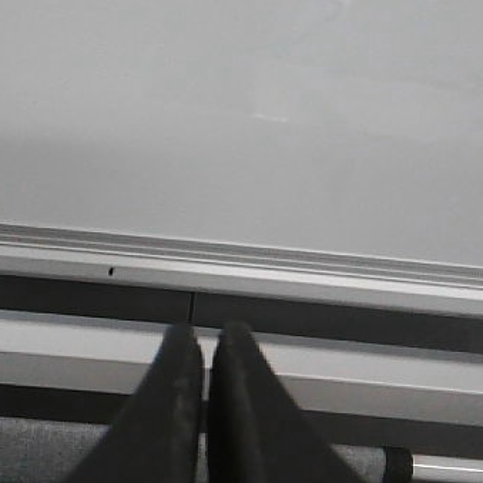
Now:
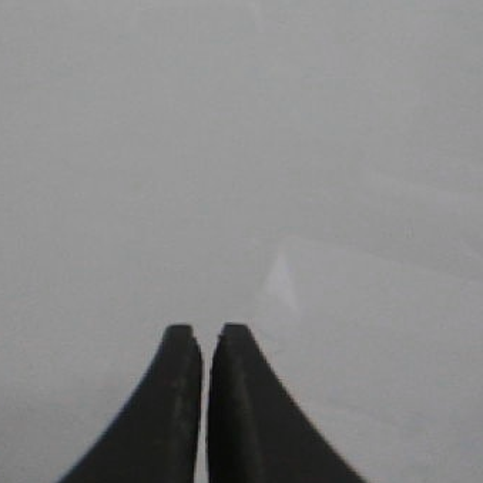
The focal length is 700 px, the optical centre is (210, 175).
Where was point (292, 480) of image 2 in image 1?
on the gripper
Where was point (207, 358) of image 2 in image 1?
moved
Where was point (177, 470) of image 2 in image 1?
on the gripper
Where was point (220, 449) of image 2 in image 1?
on the gripper
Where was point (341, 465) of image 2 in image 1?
on the gripper
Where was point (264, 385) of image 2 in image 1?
on the gripper
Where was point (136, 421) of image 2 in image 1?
on the gripper
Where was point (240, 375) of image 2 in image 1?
on the gripper
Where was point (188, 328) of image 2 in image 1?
on the gripper
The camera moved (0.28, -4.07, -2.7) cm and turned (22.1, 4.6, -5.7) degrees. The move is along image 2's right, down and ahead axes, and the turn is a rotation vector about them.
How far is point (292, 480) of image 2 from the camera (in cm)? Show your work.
In image 1: it moves with the camera, so can't triangulate
Depth: about 7.2 cm
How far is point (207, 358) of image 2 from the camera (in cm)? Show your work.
In image 1: it moved, so can't triangulate
Depth: about 19.9 cm
